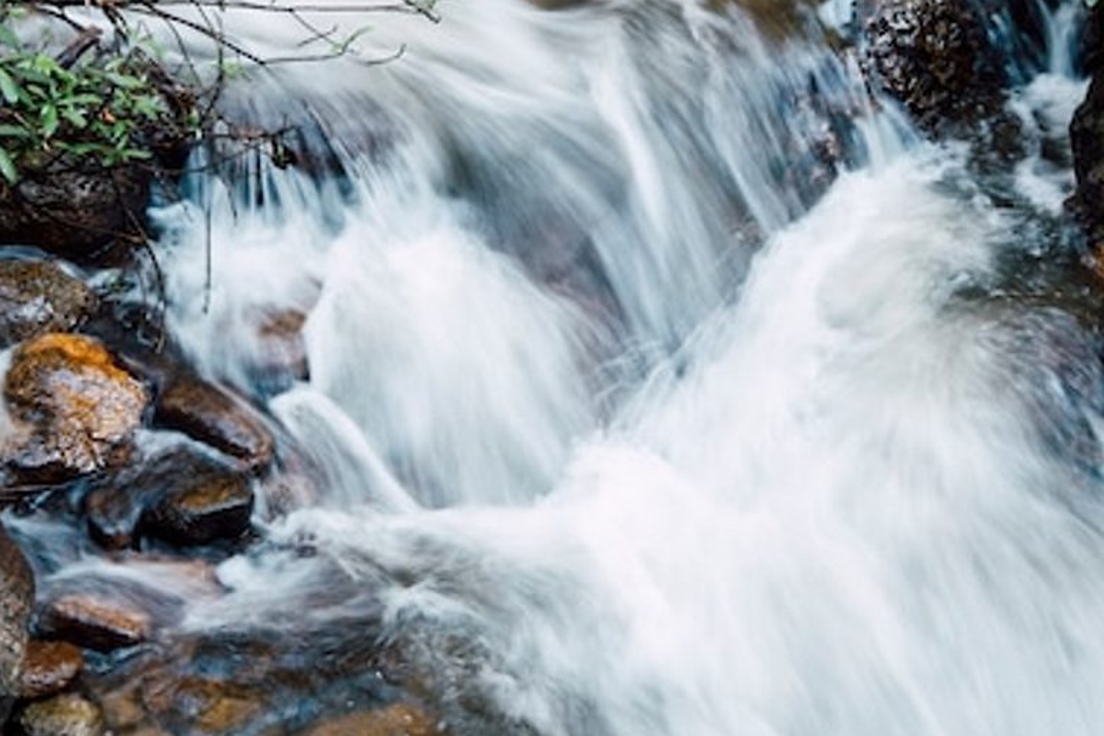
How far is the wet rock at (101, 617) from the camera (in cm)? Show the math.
Edge pixels: (39, 609), (151, 633)
True span ≈ 29.1 cm
Span in the image = √((151 − 39)² + (633 − 609)²) = 115 px
Focal length ≈ 1370 px
Distance = focal length × true span / span in the image = 1370 × 29.1 / 115 = 346.7 cm
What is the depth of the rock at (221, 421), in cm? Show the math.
Edge pixels: (157, 395), (276, 452)
True span ≈ 39.3 cm
Span in the image = √((276 − 157)² + (452 − 395)²) = 132 px
Distance = focal length × true span / span in the image = 1370 × 39.3 / 132 = 407.9 cm
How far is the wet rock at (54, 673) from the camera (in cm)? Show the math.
Edge pixels: (20, 669), (82, 669)
True span ≈ 15.3 cm
Span in the image = 82 − 20 = 62 px
Distance = focal length × true span / span in the image = 1370 × 15.3 / 62 = 338.1 cm
